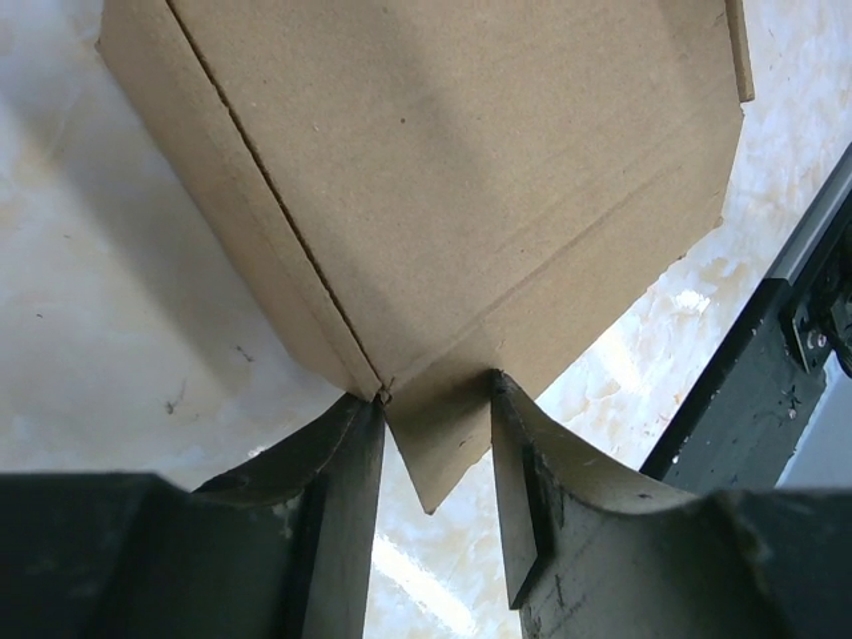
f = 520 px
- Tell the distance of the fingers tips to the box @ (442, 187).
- 58 mm
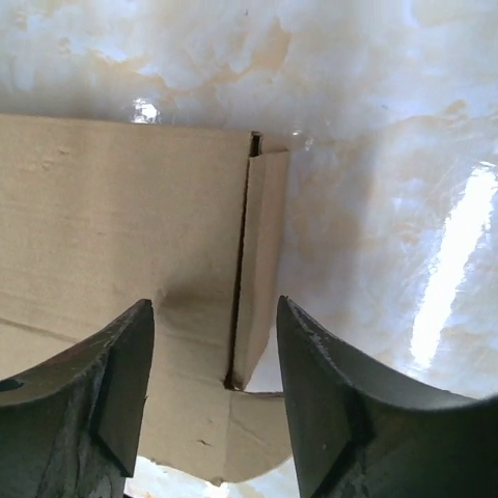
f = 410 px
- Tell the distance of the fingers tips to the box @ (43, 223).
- 81 mm
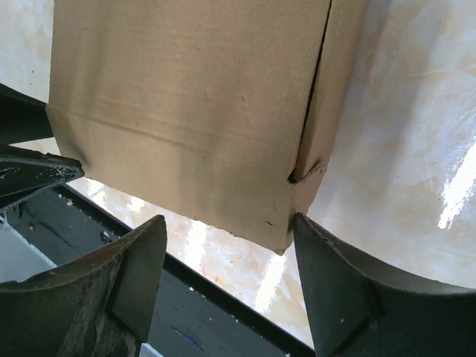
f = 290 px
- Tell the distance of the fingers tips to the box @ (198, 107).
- 59 mm
